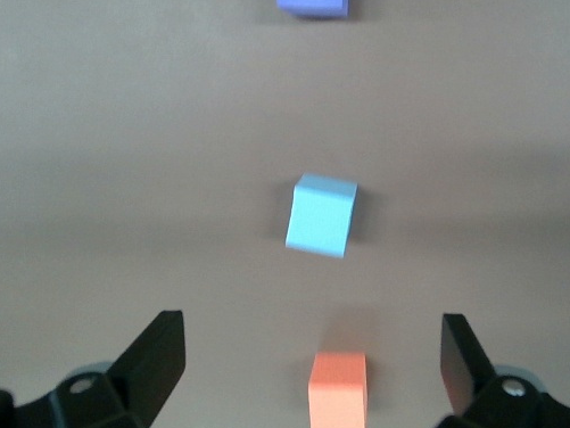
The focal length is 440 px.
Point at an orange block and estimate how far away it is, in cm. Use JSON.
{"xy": [337, 384], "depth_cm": 48.4}
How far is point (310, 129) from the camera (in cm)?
48.1
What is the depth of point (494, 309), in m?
0.505
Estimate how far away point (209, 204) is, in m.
0.505
